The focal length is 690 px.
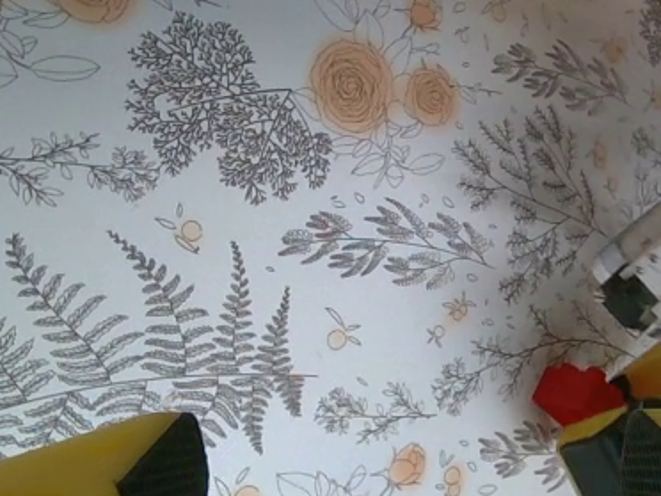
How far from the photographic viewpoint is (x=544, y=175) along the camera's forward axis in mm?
344

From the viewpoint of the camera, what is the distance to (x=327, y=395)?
0.918ft

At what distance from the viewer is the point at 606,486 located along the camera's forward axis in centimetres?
28.4

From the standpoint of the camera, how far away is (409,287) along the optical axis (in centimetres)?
30.1

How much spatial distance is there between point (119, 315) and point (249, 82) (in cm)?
9.6

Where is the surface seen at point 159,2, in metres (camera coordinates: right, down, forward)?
(-0.061, -0.087, 0.246)

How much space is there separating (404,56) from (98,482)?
0.255 metres

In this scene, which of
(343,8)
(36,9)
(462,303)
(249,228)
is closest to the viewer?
(36,9)

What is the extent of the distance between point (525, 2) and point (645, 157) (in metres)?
0.123

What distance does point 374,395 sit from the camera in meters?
0.291

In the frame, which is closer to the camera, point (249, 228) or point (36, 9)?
point (36, 9)

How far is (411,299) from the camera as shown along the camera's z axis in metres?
0.301

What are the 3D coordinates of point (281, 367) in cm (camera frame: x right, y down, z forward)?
(-1.8, 4.5, 27.0)

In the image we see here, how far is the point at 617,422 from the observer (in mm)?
272

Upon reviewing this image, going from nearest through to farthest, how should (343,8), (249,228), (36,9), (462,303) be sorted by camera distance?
1. (36,9)
2. (249,228)
3. (343,8)
4. (462,303)

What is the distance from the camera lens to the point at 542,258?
0.342 meters

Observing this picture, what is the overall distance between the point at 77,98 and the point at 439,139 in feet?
0.502

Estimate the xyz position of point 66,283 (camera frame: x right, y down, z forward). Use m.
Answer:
(-0.084, 0.011, 0.232)

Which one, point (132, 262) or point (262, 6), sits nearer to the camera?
point (132, 262)

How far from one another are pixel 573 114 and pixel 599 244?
0.072m

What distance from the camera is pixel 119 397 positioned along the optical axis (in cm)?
24.0

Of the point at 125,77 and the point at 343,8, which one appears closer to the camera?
the point at 125,77

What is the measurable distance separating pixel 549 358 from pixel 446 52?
0.160m
